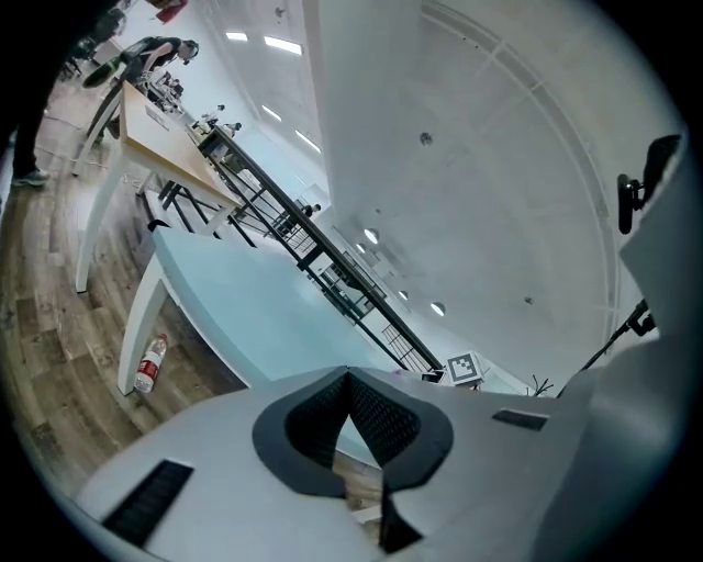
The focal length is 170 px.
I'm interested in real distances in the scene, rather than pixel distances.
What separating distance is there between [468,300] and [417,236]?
93.17 inches

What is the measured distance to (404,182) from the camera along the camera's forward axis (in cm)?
330.4

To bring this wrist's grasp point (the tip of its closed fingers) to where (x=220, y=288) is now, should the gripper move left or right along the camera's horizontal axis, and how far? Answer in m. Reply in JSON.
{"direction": "left", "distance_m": 0.265}

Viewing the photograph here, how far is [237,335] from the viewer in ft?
0.782

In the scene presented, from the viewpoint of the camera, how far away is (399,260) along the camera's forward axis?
19.595ft

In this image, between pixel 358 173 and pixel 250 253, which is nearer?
pixel 250 253

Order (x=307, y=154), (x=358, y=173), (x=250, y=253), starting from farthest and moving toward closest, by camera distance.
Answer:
(x=307, y=154) > (x=358, y=173) > (x=250, y=253)

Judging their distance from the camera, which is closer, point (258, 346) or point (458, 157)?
point (258, 346)

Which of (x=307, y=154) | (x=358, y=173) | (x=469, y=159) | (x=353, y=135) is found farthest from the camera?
(x=307, y=154)

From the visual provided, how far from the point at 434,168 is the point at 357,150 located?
59.04 inches

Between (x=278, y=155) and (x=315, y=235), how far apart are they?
5915 millimetres

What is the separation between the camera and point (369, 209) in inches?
197.98

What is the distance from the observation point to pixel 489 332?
3.881m

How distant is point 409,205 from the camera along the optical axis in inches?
148.28

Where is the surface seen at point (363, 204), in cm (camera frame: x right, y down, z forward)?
(40.2, -241.7, 505.4)

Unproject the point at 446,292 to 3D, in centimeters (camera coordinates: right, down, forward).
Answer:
(305.8, 41.5, 484.4)

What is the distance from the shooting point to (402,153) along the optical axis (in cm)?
271.0

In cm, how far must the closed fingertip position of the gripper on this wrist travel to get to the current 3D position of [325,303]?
85.2

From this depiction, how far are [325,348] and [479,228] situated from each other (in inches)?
142.55

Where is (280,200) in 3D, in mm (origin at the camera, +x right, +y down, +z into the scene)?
(-497, -566, 1064)

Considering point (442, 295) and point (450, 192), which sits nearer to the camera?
point (450, 192)

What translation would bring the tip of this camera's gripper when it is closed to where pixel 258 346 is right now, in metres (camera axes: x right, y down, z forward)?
(-0.173, 0.067, 0.154)

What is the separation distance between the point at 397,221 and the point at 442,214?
151.3 centimetres

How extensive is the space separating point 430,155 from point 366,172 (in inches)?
62.07

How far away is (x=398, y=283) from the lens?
7.155 metres

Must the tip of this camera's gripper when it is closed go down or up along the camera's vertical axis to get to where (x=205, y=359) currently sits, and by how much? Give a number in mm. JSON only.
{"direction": "down", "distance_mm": 435}

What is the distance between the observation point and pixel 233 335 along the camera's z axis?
9.04 inches
